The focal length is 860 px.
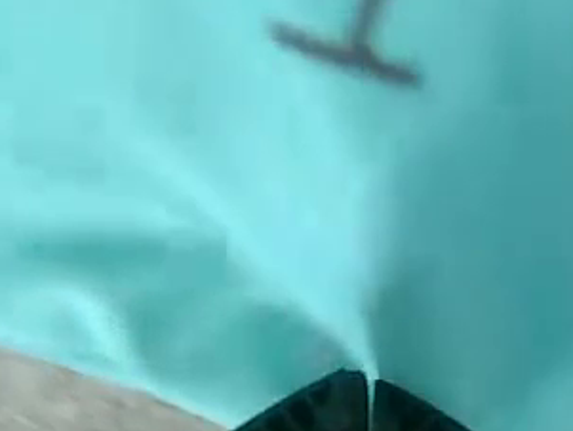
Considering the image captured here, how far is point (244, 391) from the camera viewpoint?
151 millimetres

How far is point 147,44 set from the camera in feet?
0.414

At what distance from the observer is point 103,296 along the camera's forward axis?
0.493 ft

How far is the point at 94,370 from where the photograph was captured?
0.526 feet

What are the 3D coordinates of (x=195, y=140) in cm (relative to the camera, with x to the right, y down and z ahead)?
(-1.3, -1.1, 13.2)

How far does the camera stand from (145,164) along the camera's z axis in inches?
5.41

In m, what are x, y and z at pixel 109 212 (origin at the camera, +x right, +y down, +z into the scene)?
(-0.028, 0.000, 0.144)

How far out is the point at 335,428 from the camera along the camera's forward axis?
0.384ft

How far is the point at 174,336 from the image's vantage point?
15.0 cm

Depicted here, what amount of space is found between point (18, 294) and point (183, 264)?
1.22 inches

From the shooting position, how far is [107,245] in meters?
0.147

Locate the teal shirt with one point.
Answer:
(181, 48)
